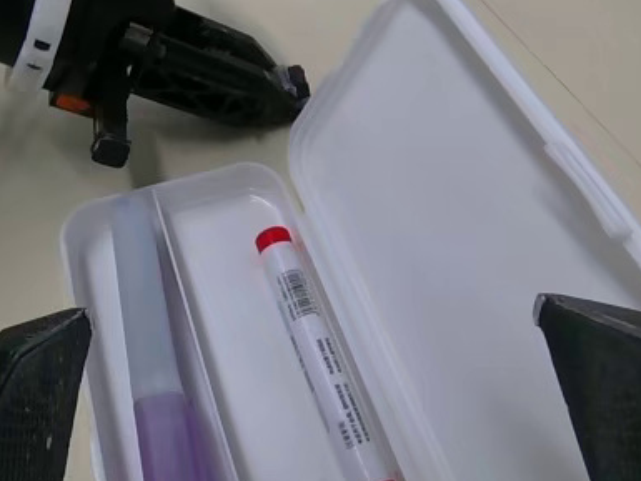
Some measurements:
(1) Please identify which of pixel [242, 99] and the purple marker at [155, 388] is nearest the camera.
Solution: purple marker at [155, 388]
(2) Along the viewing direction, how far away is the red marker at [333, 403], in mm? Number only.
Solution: 213
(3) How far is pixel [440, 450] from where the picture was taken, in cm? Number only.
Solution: 20
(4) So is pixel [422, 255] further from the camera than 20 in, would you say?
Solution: No.
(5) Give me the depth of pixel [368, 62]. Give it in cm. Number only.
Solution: 23
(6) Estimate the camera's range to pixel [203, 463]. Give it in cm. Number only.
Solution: 19
